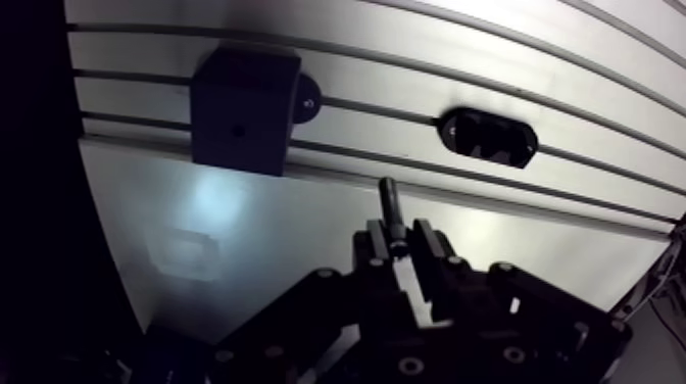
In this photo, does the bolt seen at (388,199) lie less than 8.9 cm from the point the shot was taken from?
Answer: no
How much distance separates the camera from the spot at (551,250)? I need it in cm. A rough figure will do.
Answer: 43 cm
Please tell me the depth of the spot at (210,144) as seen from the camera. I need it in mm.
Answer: 292 mm
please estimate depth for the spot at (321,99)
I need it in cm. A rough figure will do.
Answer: 33 cm
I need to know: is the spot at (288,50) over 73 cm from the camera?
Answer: no
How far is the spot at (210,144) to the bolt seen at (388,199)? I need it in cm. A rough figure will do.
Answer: 16 cm
